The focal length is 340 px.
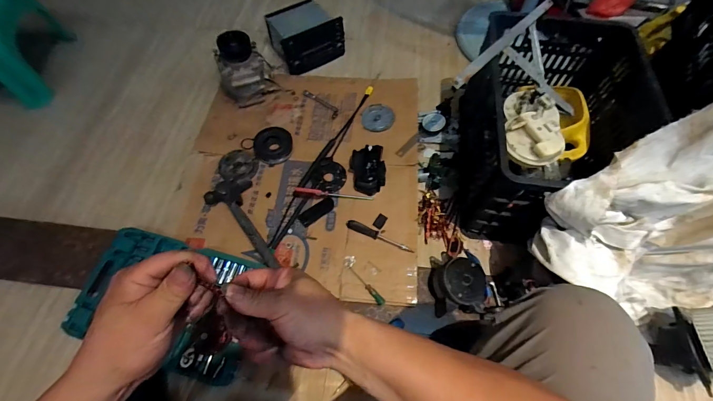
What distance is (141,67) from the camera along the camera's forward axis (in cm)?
116.3

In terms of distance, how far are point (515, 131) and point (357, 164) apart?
1.294ft

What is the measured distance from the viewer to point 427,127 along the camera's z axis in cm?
97.6

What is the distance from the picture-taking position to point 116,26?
128.0 cm

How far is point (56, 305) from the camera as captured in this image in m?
0.766

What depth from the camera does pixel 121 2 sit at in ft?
4.316

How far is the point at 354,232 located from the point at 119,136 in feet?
2.519

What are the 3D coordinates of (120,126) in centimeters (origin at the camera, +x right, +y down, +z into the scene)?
(-72.7, -23.0, 104.1)

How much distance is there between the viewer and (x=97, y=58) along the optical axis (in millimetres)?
1199

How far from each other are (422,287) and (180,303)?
0.614 metres

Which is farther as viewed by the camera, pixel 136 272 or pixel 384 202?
pixel 384 202

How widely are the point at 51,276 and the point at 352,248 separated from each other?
733 millimetres

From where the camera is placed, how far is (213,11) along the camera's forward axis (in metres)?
1.419

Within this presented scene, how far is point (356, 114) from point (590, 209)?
677 millimetres

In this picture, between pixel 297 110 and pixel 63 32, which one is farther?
pixel 63 32

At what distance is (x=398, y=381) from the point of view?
0.906 ft

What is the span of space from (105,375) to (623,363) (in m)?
0.430

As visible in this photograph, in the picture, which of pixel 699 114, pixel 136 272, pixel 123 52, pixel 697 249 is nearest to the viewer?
pixel 136 272

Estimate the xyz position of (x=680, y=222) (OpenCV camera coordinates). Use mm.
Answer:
(629, 42, 655)

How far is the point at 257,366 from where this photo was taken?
70.2cm

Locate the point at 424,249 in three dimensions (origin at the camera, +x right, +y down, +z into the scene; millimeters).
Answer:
(166, 121, 830)

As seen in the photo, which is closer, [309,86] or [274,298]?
[274,298]

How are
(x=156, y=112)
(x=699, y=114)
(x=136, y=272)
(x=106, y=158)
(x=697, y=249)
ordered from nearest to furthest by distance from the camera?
(x=136, y=272)
(x=699, y=114)
(x=697, y=249)
(x=106, y=158)
(x=156, y=112)
